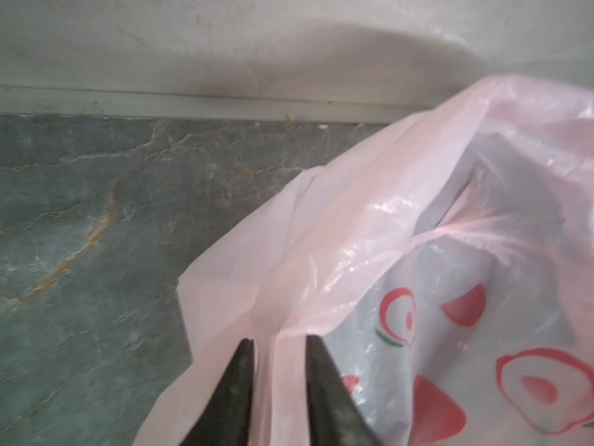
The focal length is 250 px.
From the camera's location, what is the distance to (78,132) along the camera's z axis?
0.16 m

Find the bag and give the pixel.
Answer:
(426, 270)

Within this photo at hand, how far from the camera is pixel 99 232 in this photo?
0.521ft

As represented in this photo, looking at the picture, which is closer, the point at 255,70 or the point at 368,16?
the point at 368,16

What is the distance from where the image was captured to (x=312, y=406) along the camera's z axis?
70 millimetres

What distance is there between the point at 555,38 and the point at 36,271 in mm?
447

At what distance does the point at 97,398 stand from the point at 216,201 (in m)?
0.14

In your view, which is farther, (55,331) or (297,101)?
(297,101)

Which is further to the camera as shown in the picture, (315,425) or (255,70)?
(255,70)

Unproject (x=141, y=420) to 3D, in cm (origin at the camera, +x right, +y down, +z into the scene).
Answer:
(-9.9, 11.6, 15.6)

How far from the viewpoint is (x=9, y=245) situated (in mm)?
141

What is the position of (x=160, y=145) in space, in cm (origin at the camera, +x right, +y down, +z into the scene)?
(-10.3, -5.4, 17.9)

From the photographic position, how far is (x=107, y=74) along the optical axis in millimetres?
168

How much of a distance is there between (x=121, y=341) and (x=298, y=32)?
0.23 meters

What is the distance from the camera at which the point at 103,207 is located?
161 millimetres

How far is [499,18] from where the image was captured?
0.655 ft

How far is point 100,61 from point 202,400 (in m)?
0.21

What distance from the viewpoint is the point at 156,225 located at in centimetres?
17.2
